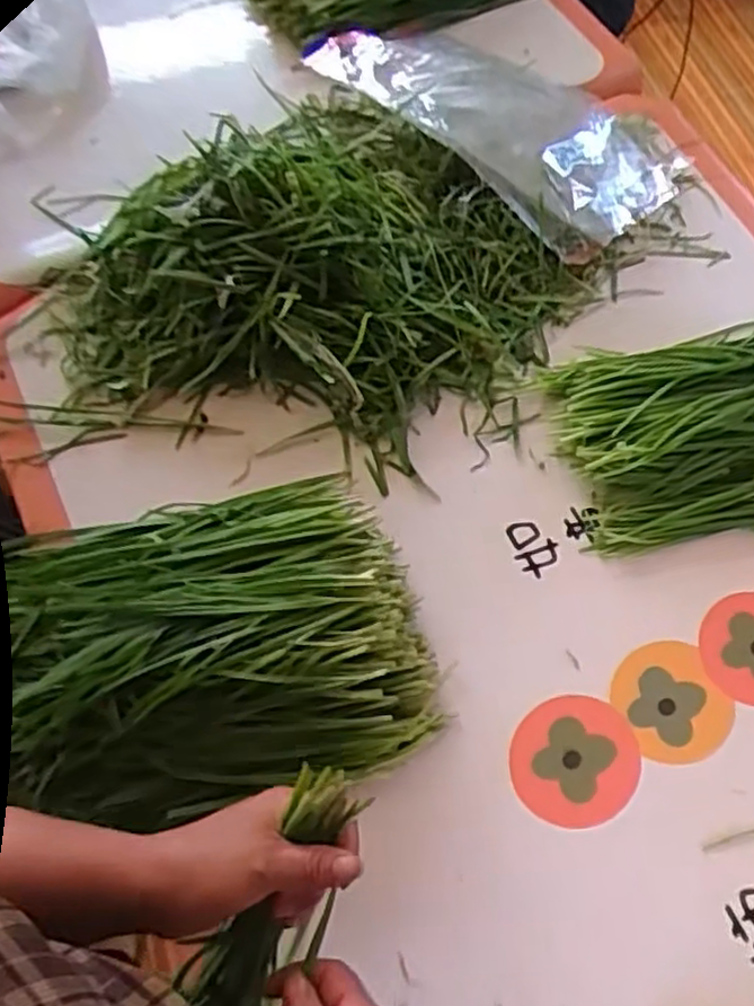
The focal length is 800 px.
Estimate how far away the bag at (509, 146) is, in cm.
85.3
